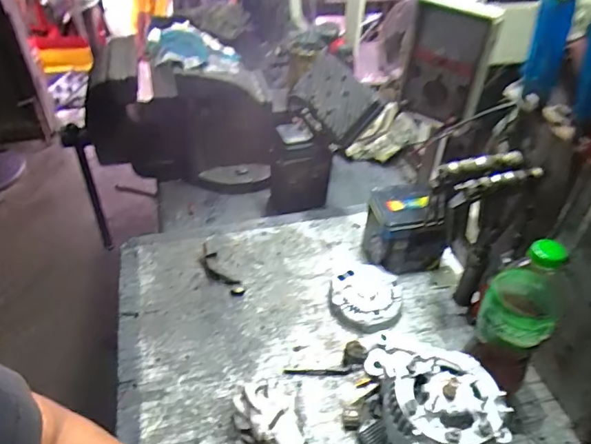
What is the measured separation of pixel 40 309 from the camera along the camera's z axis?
2017mm

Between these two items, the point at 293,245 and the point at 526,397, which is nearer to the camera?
the point at 526,397

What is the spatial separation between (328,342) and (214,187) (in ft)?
1.427

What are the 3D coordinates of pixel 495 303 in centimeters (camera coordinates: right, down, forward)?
(23.1, 9.4, 55.1)

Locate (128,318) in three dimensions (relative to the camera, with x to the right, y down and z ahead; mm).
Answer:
(-257, 149, 734)

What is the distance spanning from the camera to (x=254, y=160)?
3.215ft

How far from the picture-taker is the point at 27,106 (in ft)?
7.375

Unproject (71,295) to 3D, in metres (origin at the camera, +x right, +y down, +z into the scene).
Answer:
(-0.954, 0.312, 2.027)

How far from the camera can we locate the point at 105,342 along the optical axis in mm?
1991

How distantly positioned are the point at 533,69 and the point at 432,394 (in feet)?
1.240

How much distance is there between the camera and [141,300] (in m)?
0.757

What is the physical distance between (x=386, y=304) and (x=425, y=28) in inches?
15.85

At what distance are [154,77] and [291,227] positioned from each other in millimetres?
380

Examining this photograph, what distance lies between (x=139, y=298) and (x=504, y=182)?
56.2cm

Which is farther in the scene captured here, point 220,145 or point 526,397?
point 220,145

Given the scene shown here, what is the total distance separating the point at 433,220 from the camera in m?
0.743

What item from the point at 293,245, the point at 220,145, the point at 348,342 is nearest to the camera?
the point at 348,342

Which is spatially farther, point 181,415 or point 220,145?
point 220,145

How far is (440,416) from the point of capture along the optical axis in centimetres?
49.5

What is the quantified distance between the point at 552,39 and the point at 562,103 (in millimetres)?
83

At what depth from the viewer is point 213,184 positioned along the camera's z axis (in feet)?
3.264

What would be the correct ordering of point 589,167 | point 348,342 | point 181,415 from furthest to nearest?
point 348,342 → point 181,415 → point 589,167

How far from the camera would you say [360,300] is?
736 mm
